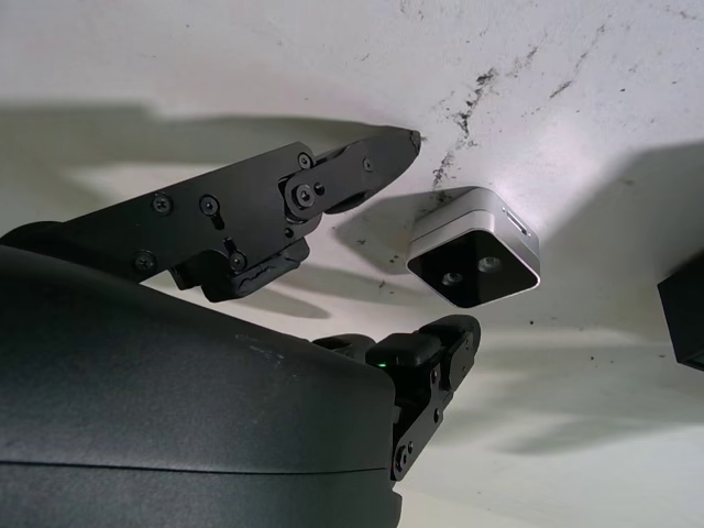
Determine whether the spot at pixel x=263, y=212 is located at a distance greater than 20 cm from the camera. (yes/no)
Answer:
no
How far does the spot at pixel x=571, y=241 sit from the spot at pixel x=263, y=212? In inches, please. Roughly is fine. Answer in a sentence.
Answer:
The direct distance between the spot at pixel x=263, y=212 and the spot at pixel x=571, y=241 works out to 5 in.
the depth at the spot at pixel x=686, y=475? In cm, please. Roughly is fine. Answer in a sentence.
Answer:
The distance from the camera to the spot at pixel x=686, y=475 is 35 cm.
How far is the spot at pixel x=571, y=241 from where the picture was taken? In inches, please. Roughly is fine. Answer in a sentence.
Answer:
The spot at pixel x=571, y=241 lies at roughly 7 in from the camera.
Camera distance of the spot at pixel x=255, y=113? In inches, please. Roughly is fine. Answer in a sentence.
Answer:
The spot at pixel x=255, y=113 lies at roughly 6 in from the camera.
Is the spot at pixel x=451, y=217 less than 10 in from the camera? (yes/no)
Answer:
yes
